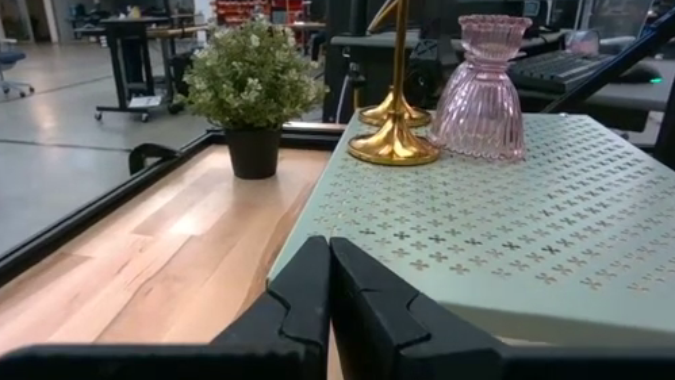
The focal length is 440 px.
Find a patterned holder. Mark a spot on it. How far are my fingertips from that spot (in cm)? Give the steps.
Where the fingertips would meet: at (329, 255), depth ≈ 11.0 cm
Patterned holder: at (476, 127), depth ≈ 30.0 cm
Ahead = object depth − fingertip depth = 30.0 − 11.0 = 19.0 cm
Right of the fingertips ≈ 11.9 cm
Down from the fingertips ≈ -5.4 cm
Distance = √(ahead² + right² + down²) = √(19.0² + 11.9² + (-5.4)²) = 23.1 cm
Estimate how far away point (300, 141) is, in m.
0.734
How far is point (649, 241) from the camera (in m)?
0.208
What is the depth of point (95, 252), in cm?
46.0
